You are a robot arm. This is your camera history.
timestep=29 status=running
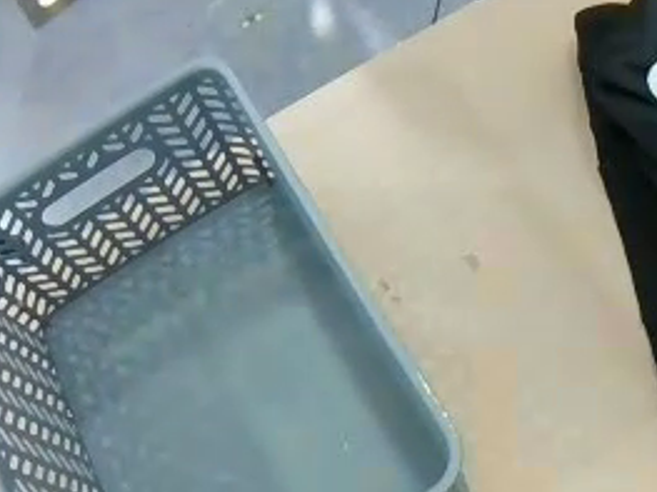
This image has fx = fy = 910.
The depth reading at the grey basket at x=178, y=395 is 58.0 centimeters.
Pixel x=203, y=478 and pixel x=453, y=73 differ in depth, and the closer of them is pixel x=203, y=478.
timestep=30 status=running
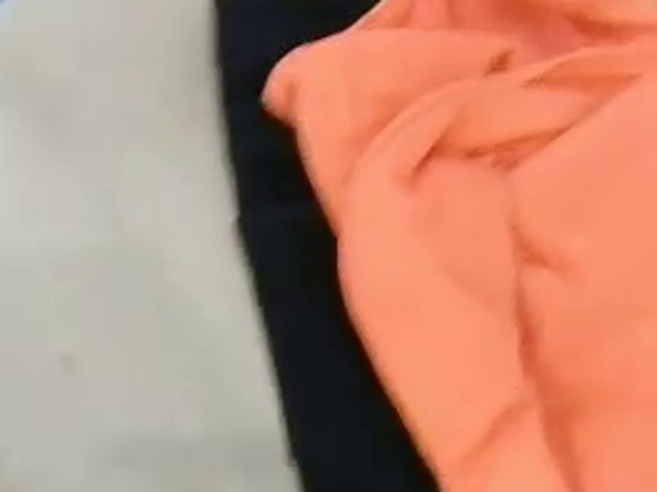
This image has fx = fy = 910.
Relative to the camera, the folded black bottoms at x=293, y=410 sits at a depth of 39.4 centimeters.
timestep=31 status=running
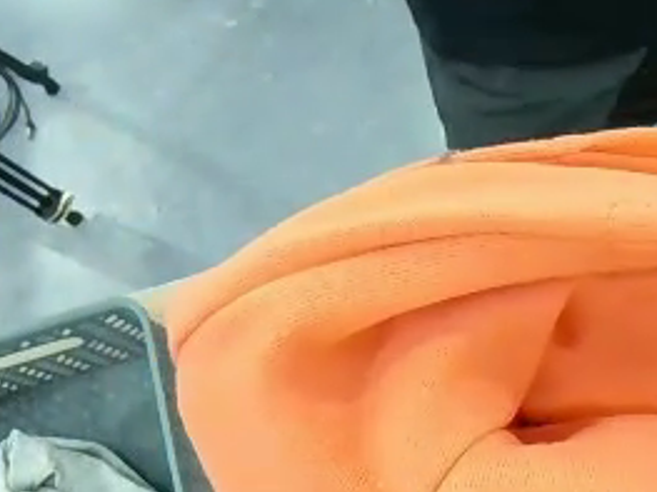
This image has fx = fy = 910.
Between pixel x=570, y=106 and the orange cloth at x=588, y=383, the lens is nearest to the orange cloth at x=588, y=383.
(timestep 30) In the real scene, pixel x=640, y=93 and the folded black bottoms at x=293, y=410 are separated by 20.1 centimeters, point to point.
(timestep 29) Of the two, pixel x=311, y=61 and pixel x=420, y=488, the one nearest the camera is pixel x=420, y=488.
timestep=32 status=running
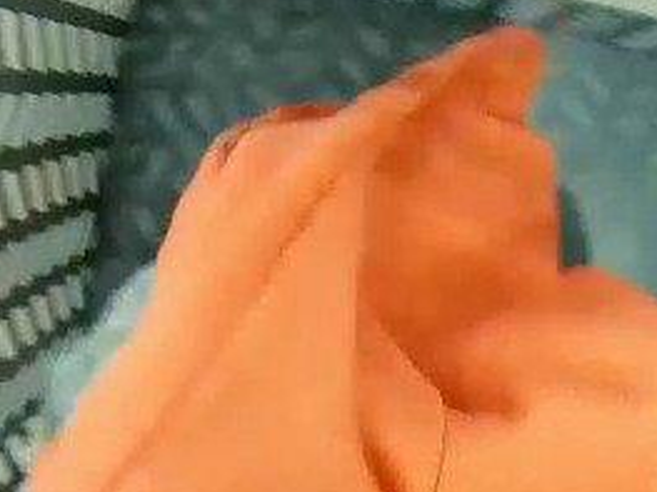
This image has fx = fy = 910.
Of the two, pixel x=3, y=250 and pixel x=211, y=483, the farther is pixel x=3, y=250.
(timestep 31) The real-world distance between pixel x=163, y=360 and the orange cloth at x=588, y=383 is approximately 44.0 centimeters.
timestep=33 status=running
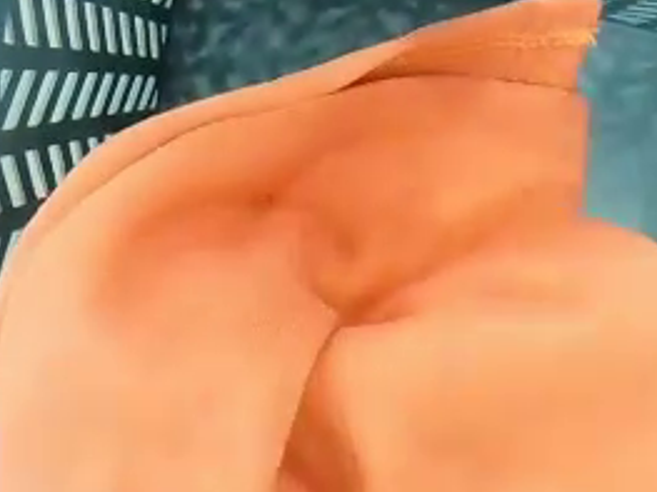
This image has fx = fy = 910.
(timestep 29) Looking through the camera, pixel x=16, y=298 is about 60.4 centimeters away.
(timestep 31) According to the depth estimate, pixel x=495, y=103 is 84.9 centimeters from the camera.
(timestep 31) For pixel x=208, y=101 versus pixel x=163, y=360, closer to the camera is pixel x=163, y=360.
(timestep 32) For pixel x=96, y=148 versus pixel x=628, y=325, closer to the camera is pixel x=628, y=325.
